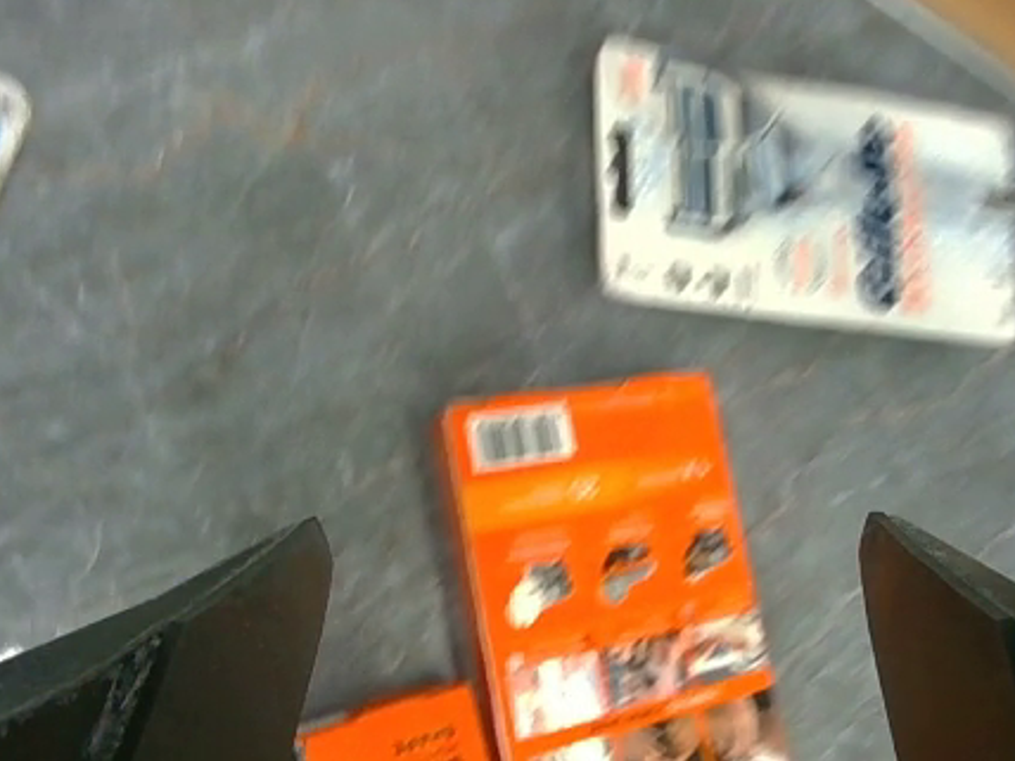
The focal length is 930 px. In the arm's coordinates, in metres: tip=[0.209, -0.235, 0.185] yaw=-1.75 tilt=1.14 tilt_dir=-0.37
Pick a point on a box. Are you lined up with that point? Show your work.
Box: at (620, 636)
Going straight down, the gripper lands at: (396, 592)
Offset right in the picture ≈ 0.070 m
Offset up in the picture ≈ -0.015 m
Picture right, in the arm's axes = (cos(yaw), sin(yaw)) = (cos(-1.75), sin(-1.75)) = (-0.178, -0.984)
Picture up, in the arm's axes = (-sin(yaw), cos(yaw)) = (0.984, -0.178)
Move = offset right × picture right + offset up × picture up = 0.070 × (-0.178, -0.984) + (-0.015) × (0.984, -0.178) = (-0.027, -0.066) m
New position = tip + move = (0.209, -0.235) + (-0.027, -0.066) = (0.182, -0.301) m
Length of the move = √((-0.027)² + (-0.066)²) = 0.071 m
Lined up (within 0.02 m)? 0.071 ≥ 0.02, so no
